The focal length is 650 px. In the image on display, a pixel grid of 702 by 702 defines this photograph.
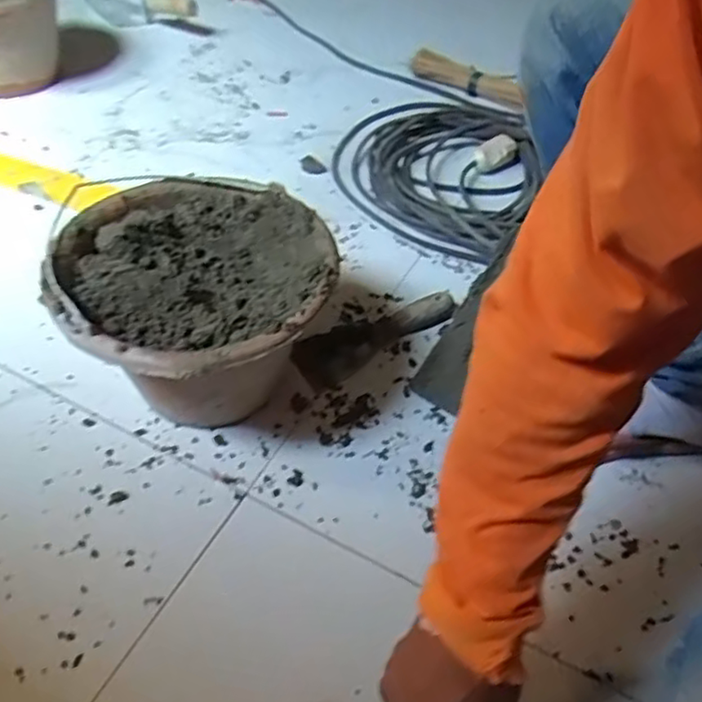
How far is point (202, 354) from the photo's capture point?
1.685 feet

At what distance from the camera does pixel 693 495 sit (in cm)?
64.3

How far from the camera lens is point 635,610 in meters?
0.560

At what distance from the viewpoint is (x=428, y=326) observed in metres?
0.767

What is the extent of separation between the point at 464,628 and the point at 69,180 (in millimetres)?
849

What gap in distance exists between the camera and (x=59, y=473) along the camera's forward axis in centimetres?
62.9

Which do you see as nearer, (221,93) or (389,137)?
(389,137)

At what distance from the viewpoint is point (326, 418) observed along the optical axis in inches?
26.85

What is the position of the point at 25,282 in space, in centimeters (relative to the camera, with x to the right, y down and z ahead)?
(-42.5, -8.9, 85.3)

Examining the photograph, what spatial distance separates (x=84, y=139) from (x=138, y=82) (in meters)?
0.215

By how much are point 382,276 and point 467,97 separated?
49.8cm

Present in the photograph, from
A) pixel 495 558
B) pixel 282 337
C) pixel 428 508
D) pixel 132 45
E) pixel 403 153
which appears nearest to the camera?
pixel 495 558

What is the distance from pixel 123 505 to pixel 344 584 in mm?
216

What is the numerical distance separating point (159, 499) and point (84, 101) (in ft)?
2.638

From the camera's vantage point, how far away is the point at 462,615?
39.0 centimetres

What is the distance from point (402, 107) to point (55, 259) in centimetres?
70.1

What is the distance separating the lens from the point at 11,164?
3.283 ft

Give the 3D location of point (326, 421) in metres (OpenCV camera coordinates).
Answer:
(-0.025, 0.073, 0.679)

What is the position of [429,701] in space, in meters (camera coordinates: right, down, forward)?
(0.045, 0.201, 0.374)

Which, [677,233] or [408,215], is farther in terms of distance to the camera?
[408,215]

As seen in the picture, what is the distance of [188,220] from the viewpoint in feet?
2.160

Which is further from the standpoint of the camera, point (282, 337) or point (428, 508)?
point (428, 508)

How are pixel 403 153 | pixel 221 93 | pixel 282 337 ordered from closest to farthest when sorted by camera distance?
pixel 282 337, pixel 403 153, pixel 221 93
